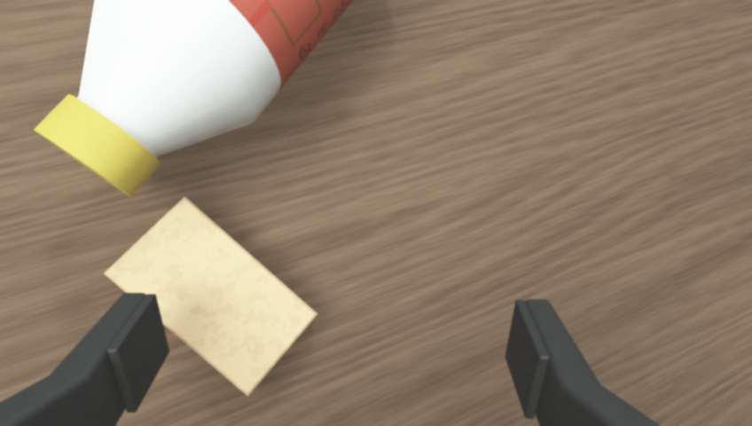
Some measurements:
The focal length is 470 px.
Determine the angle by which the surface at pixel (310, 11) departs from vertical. 31°.
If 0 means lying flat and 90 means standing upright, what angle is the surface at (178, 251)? 0°.
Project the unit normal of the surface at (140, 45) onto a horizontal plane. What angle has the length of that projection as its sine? 29°.
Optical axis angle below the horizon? 73°.
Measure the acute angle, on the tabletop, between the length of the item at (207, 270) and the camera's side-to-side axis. 41°.
